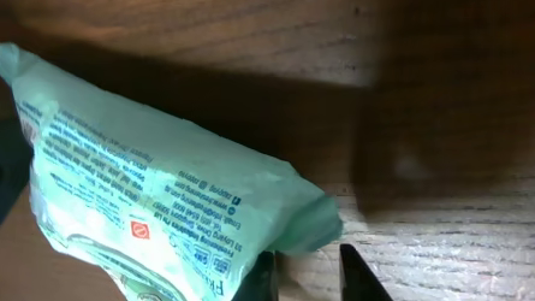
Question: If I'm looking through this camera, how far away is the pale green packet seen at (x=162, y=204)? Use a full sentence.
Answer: Looking through the camera, the pale green packet seen at (x=162, y=204) is about 9.3 cm away.

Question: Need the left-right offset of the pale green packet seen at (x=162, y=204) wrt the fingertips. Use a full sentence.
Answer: The horizontal offset in the image from the tool tip to the pale green packet seen at (x=162, y=204) is 3.1 cm to the left.

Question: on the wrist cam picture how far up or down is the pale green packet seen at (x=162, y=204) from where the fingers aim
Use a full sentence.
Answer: In the wrist view, the vertical jog that puts the tool tip in line with the pale green packet seen at (x=162, y=204) is 1.8 cm up.

